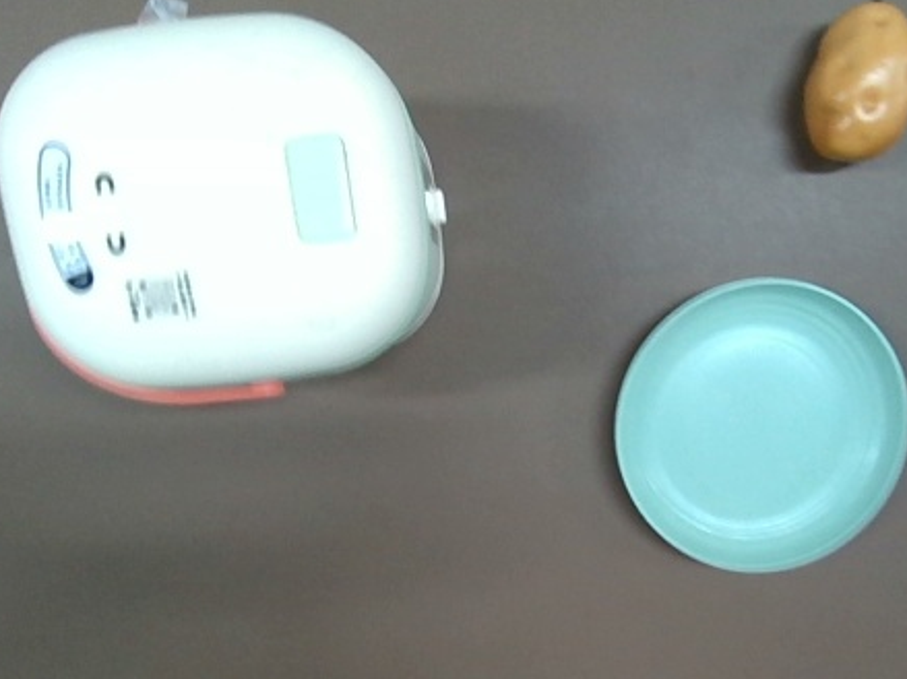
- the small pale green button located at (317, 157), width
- 25 mm
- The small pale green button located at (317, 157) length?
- 44 mm
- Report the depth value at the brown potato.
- 462 mm
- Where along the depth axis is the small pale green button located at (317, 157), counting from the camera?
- 344 mm
